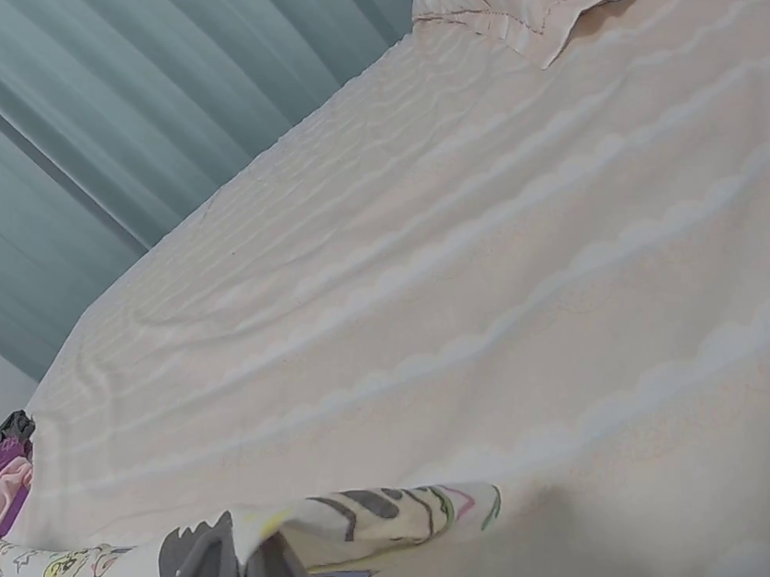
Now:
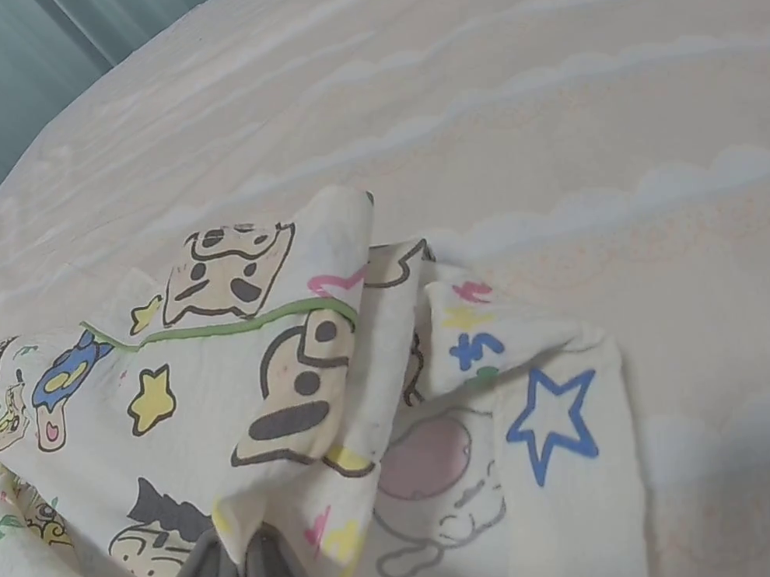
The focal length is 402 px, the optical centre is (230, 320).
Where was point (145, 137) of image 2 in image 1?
[192, 434]
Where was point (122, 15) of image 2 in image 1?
[148, 196]
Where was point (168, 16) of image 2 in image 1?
[193, 193]
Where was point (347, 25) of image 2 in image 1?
[438, 324]
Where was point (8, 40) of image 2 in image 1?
[42, 225]
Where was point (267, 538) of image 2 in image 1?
on the gripper
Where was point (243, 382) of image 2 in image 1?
out of view
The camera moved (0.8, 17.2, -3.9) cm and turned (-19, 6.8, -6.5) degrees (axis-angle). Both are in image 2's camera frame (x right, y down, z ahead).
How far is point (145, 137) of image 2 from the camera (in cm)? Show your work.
Match in image 1: (192, 434)
Lens distortion: too large to triangulate
Depth ≈ 40.4 cm
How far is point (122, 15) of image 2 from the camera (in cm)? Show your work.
Match in image 1: (148, 196)
Lens distortion: too large to triangulate
Depth ≈ 133.7 cm
